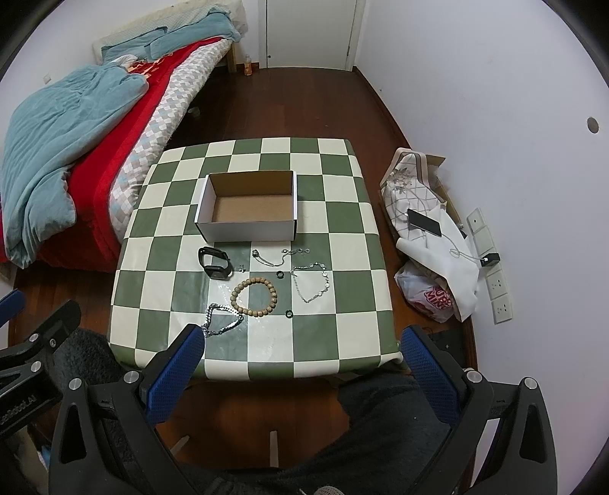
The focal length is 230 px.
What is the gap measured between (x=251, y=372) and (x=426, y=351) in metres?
0.33

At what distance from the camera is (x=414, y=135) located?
42.59 inches

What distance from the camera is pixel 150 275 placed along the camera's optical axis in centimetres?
39.4

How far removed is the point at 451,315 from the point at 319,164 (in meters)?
0.74

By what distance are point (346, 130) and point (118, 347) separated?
150.5 centimetres

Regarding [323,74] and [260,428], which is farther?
[323,74]

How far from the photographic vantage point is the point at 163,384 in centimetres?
6.2

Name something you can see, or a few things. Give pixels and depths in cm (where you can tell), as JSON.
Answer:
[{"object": "checkered green-and-cream tabletop", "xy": [343, 335], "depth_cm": 37.6}, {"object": "black smart band", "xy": [215, 263]}, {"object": "round wooden bead bracelet", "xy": [253, 297]}, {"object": "thin silver bracelet", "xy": [312, 284]}, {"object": "heavy silver link chain", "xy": [223, 322]}, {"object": "open white cardboard box", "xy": [247, 208], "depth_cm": 46.6}]

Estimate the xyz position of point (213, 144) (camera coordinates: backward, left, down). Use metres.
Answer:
(-0.553, 0.242, -0.313)

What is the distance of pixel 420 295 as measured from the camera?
0.75 m

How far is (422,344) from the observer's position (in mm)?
85

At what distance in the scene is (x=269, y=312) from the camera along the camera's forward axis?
0.39 meters

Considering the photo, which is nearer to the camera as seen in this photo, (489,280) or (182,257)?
(182,257)

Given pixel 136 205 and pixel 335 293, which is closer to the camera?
pixel 335 293

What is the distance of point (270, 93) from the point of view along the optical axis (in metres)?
1.46

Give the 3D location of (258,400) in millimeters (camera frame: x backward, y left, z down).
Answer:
(-679, 150, 474)

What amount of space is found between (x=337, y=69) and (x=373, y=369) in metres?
2.52

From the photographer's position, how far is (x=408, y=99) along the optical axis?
1039mm
